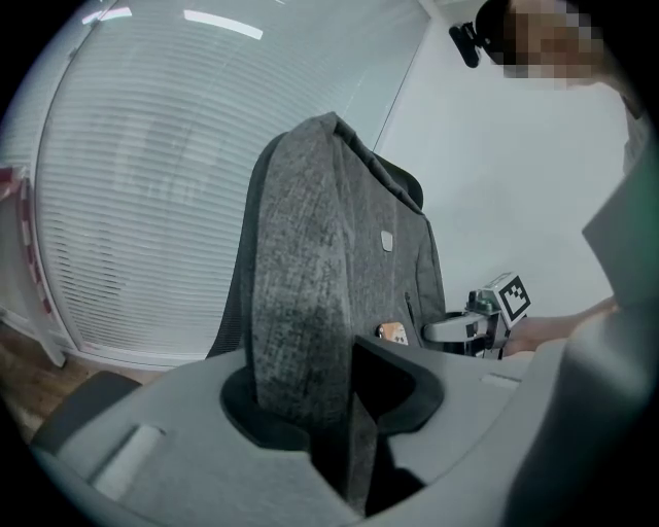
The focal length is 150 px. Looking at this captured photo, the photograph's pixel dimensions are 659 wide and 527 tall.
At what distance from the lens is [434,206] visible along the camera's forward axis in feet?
1.904

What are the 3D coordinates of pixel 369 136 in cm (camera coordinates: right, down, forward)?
(14.0, -45.0, 45.4)

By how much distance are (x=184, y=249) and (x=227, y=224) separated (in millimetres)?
135

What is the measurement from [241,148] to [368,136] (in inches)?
16.50

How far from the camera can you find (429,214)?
1.956ft

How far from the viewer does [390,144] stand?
19.88 inches

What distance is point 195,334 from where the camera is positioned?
0.431 metres

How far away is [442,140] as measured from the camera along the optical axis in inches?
21.11

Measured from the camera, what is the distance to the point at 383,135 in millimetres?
476

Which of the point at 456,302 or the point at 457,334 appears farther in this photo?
the point at 456,302

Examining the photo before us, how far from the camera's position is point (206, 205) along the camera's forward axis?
0.316m

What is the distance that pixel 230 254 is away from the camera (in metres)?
0.404

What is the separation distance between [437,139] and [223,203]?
0.950 metres

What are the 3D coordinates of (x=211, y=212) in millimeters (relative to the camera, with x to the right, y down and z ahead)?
(-300, -128, 330)

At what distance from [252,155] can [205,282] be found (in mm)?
379

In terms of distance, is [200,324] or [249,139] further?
[200,324]

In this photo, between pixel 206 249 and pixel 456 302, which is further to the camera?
pixel 456 302

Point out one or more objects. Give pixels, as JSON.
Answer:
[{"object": "grey fabric", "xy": [299, 309]}]
